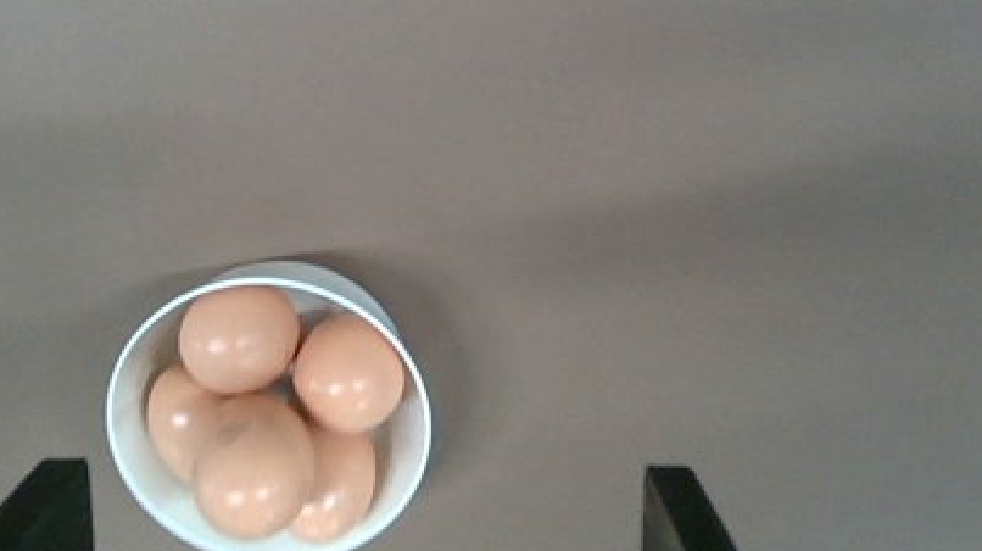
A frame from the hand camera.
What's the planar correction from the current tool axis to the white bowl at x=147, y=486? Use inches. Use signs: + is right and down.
-3.8, 3.6
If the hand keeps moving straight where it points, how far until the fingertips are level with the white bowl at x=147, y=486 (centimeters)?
18.3
